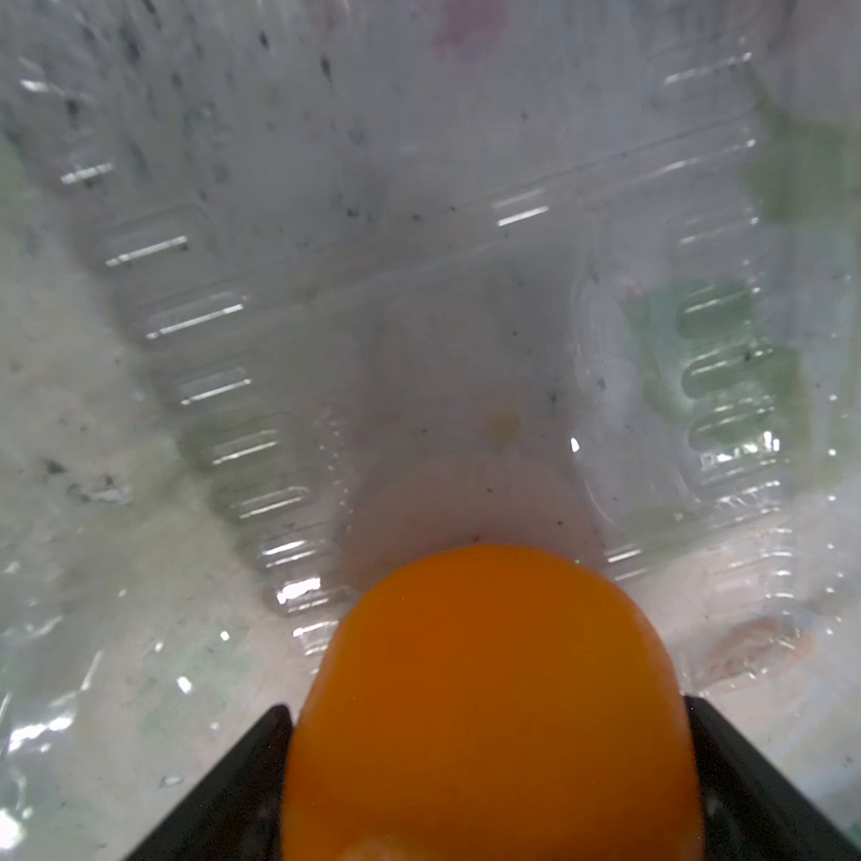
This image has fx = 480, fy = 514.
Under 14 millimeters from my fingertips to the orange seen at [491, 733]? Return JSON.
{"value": false}

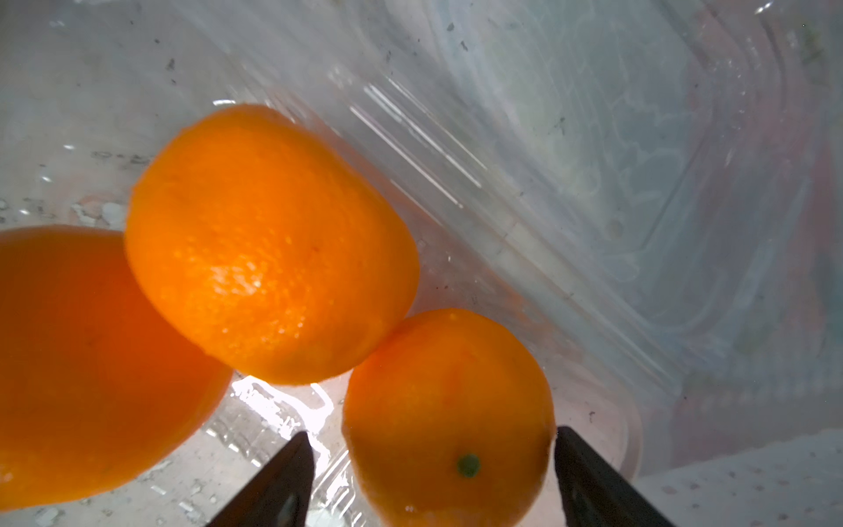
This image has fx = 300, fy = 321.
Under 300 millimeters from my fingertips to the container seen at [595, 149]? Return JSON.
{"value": true}

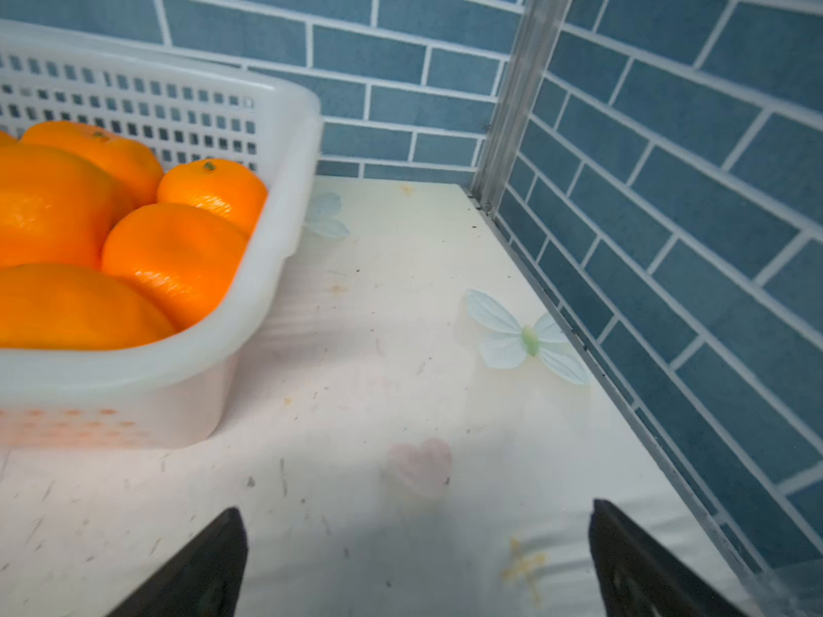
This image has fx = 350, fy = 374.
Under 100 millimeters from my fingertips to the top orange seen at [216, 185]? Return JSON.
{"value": false}

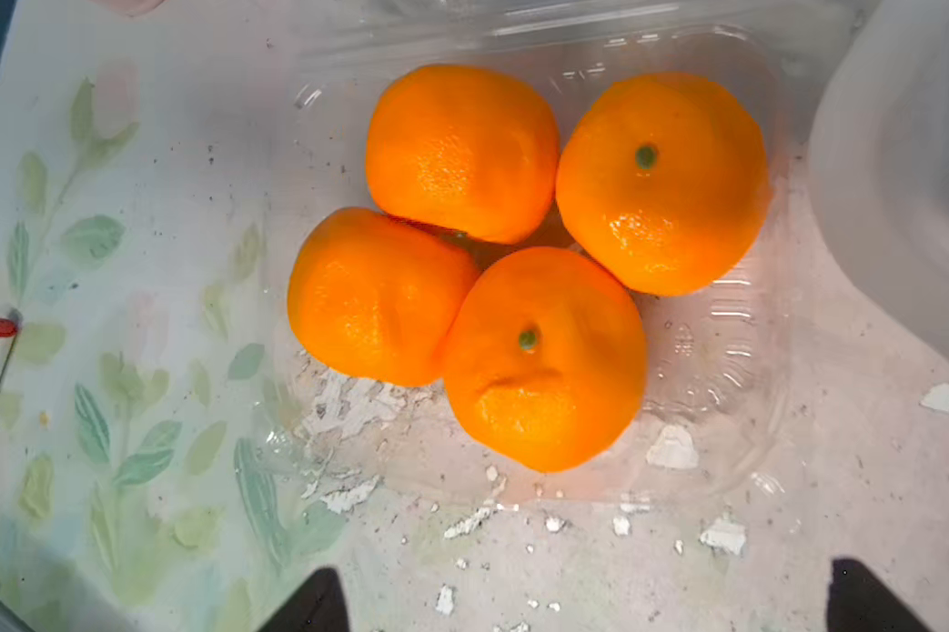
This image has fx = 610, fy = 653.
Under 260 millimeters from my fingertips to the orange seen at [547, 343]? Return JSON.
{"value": true}

